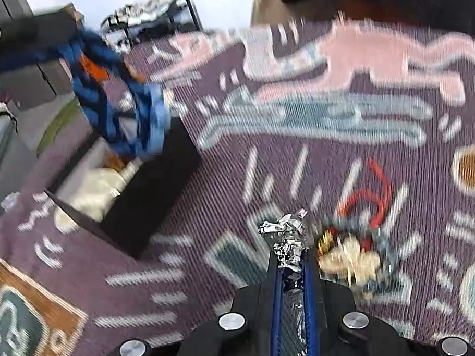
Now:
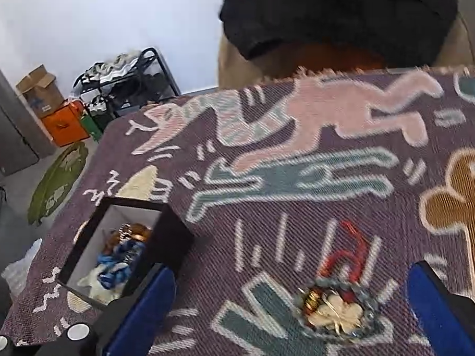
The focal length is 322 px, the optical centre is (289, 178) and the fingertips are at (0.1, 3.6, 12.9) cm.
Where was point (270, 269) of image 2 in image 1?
[281, 203]
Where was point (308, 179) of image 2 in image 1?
[335, 118]
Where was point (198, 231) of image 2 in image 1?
[208, 156]
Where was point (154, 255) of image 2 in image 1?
[153, 174]
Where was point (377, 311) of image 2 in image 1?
[396, 265]
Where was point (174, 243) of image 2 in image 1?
[178, 163]
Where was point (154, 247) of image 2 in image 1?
[154, 166]
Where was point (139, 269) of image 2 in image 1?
[134, 187]
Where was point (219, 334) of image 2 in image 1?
[212, 269]
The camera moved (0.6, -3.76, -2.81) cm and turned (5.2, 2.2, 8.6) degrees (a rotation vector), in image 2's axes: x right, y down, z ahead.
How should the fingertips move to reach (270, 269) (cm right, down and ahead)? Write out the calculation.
In image 1: (281, 203)
Lens distortion: too large to triangulate
Estimated depth ≈ 28.2 cm
Right of the camera ≈ -1.7 cm
Down from the camera ≈ 8.2 cm
Offset = (right, down, depth) - fingertips = (-1.7, 8.2, 28.2) - (0.1, 3.6, 12.9) = (-1.8, 4.6, 15.3) cm
Is that point where the fingertips would close? no
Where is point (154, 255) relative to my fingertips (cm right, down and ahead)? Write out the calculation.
In image 1: (153, 174)
Lens distortion: too large to triangulate
Estimated depth ≈ 26.8 cm
Right of the camera ≈ -12.3 cm
Down from the camera ≈ 7.0 cm
Offset = (right, down, depth) - fingertips = (-12.3, 7.0, 26.8) - (0.1, 3.6, 12.9) = (-12.4, 3.4, 13.9) cm
Is that point where the fingertips would close? no
